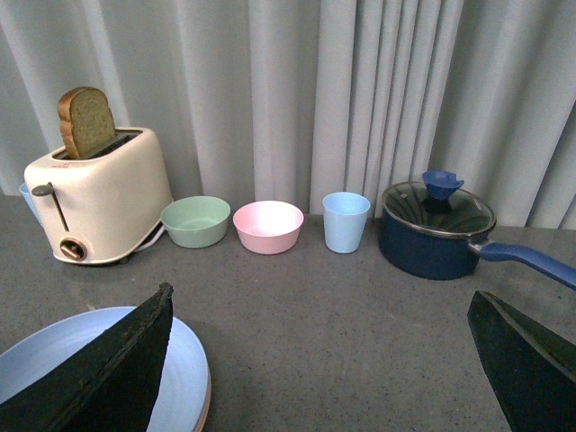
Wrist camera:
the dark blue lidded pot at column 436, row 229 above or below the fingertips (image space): above
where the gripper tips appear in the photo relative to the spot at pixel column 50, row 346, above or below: above
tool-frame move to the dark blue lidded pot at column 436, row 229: right by 7.7 inches, then down by 7.4 inches, then forward by 13.6 inches
